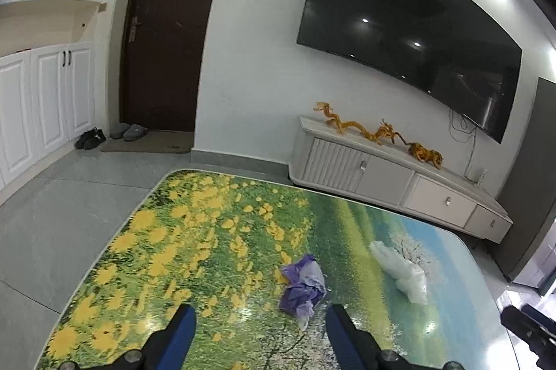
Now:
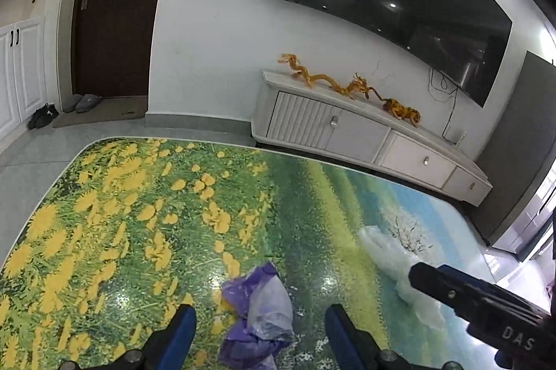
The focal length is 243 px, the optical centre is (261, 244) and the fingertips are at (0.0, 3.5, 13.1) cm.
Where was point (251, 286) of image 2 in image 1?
[299, 267]
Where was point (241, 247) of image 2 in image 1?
[292, 249]
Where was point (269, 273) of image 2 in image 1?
[311, 259]
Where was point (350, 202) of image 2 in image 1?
[366, 228]
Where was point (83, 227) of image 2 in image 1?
[181, 227]
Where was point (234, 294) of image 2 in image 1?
[289, 272]
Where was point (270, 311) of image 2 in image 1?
[313, 275]
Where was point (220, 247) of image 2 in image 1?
[279, 248]
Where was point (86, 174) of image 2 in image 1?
[175, 193]
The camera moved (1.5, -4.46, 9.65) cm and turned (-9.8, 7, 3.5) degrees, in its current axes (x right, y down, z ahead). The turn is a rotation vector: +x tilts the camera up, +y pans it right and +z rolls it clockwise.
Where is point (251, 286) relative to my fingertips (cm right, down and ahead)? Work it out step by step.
In image 1: (299, 267)
Lens distortion: small
With the camera's turn undone = (299, 267) rotated by (9.8, -7, -3.5) degrees = (269, 224)
Parallax in y = 224 - 286 = -62 px
Pixels from centre = 224 - 244 = -20 px
Depth = (focal length * move down - pixels from centre * move ahead) / parallax = (243 * (-4.46) - (-20) * 9.65) / (-62) = (-1083.78 - (-193)) / (-62) = -890.78 / (-62) = 14.4 cm
Right of the camera = (x - centre x) * depth / focal length = (251 - 261) * 14.4 / 243 = -0.6 cm
Down from the camera = (y - centre y) * depth / focal length = (286 - 244) * 14.4 / 243 = 2.5 cm
From the fingertips = (right, down, depth) - fingertips = (-0.6, 2.5, 14.4) - (0.0, 3.5, 13.1) = (-0.6, -1.0, 1.3) cm
Is that point where the fingertips would close? maybe
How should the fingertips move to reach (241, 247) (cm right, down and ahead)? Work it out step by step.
In image 1: (292, 249)
Lens distortion: small
With the camera's turn undone = (292, 249) rotated by (9.8, -7, -3.5) degrees = (261, 206)
Parallax in y = 206 - 247 = -41 px
Pixels from centre = 206 - 244 = -38 px
Depth = (focal length * move down - pixels from centre * move ahead) / parallax = (243 * (-4.46) - (-38) * 9.65) / (-41) = (-1083.78 - (-366.7)) / (-41) = -717.08 / (-41) = 17.5 cm
Right of the camera = (x - centre x) * depth / focal length = (241 - 261) * 17.5 / 243 = -1.4 cm
Down from the camera = (y - centre y) * depth / focal length = (247 - 244) * 17.5 / 243 = 0.2 cm
From the fingertips = (right, down, depth) - fingertips = (-1.4, 0.2, 17.5) - (0.0, 3.5, 13.1) = (-1.4, -3.3, 4.4) cm
Is that point where the fingertips would close? no
